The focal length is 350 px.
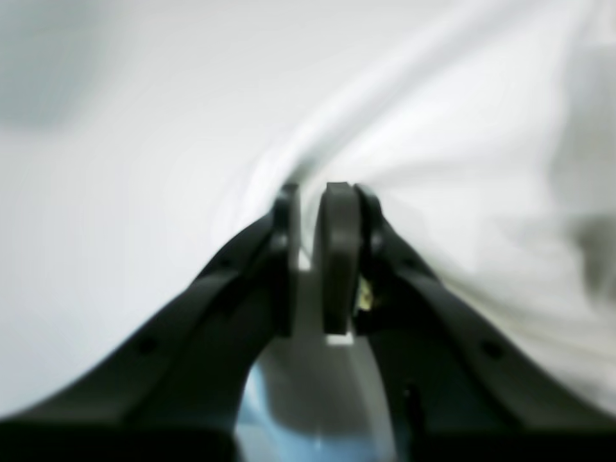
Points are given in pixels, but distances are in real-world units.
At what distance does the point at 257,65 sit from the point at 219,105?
0.72 inches

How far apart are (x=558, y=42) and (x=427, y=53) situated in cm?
4.2

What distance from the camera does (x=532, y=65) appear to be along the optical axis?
10.9cm

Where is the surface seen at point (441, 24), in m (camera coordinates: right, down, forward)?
(0.043, -0.066, 0.110)

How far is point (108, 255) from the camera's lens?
128mm

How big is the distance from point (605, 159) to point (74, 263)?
0.605 feet

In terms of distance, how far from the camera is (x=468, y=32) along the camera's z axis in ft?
0.361

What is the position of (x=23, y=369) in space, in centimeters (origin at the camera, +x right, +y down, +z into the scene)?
(-10.8, 5.3, 13.6)

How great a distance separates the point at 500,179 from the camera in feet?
0.372

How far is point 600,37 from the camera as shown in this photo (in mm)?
105

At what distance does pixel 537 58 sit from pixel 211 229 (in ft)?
0.401

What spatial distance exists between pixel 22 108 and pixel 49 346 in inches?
3.44

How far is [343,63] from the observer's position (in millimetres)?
114

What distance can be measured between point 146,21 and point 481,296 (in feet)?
0.476

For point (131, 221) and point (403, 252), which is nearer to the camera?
point (403, 252)

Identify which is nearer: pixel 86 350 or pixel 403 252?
pixel 403 252

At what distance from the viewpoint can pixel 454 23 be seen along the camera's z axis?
0.360 ft

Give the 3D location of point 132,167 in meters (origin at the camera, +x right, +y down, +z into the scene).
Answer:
(-0.061, -0.022, 0.125)

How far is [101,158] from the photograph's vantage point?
126mm

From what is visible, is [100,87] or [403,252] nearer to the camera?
[403,252]

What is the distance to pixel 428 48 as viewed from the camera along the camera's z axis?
0.366 ft
